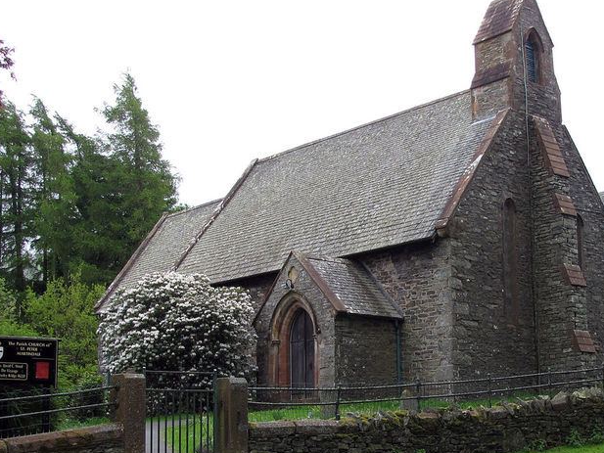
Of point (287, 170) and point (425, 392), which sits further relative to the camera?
point (287, 170)

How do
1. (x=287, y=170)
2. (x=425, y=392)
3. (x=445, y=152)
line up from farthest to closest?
(x=287, y=170) > (x=445, y=152) > (x=425, y=392)

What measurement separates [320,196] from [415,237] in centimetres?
721

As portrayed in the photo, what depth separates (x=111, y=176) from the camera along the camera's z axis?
174 ft

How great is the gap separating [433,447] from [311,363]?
9.28 m

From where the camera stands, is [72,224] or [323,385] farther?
[72,224]

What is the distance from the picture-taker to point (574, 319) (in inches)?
985

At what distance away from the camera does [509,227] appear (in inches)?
1036

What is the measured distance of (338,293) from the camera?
2433 cm

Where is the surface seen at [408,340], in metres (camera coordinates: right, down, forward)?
(3.14, 3.37, 24.86)

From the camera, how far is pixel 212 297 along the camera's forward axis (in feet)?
91.0

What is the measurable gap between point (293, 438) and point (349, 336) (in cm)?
836

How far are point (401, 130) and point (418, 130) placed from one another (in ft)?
3.19

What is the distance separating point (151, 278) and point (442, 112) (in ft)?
38.8

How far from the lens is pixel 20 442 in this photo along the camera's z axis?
13806mm

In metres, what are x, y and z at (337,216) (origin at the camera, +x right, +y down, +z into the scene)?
(1.21, -0.34, 28.99)

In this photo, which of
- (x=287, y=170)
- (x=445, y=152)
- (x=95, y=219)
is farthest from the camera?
(x=95, y=219)

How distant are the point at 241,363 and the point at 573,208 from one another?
11.6 metres

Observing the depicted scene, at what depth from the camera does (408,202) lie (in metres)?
26.5

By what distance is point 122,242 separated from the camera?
171 ft

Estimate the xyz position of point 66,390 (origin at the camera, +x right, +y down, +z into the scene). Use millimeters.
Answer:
(-5430, 3787, 19674)

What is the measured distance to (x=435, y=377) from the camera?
23924 mm
